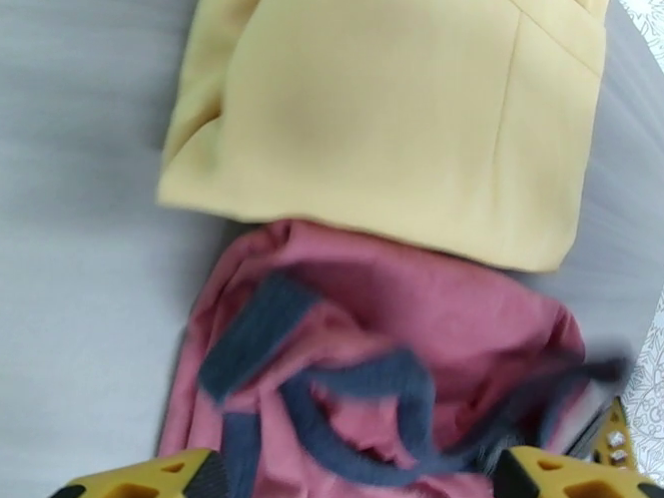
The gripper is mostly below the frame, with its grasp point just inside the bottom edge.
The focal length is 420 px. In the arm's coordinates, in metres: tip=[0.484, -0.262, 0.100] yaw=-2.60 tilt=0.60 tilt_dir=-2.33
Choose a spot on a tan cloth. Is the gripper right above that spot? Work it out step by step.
Tan cloth: pixel (415, 111)
Where the gripper would land: (265, 384)
Offset right in the picture: about 0.058 m
Offset up in the picture: about 0.084 m
Picture right, in the arm's axes = (cos(yaw), sin(yaw)) = (cos(-2.60), sin(-2.60)) = (-0.857, -0.516)
Picture up, in the arm's axes = (-sin(yaw), cos(yaw)) = (0.516, -0.857)
Move = offset right * picture right + offset up * picture up = 0.058 * (-0.857, -0.516) + 0.084 * (0.516, -0.857) = (-0.006, -0.102) m
Target = tip + move = (0.484, -0.262) + (-0.006, -0.102) = (0.478, -0.364) m
Length of the move = sqrt((-0.006)^2 + (-0.102)^2) = 0.102 m
Lined up (within 0.02 m)? 0.102 >= 0.02, so no
